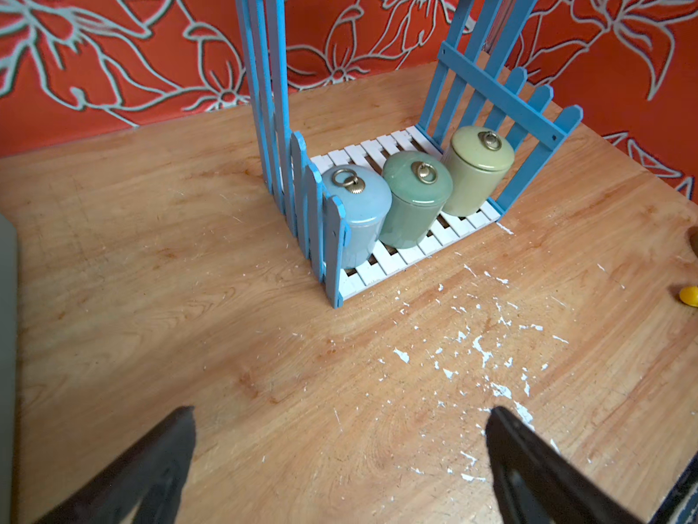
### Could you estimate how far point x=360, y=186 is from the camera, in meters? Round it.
That's 0.29 meters.

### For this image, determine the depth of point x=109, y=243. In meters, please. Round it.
Depth: 0.34 meters.

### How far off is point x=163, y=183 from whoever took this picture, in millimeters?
I'd estimate 399 millimeters.

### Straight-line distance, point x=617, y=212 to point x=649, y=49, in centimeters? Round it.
Around 33 centimeters.

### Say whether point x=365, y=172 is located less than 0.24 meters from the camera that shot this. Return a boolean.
False

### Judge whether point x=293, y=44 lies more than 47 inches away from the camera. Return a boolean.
False

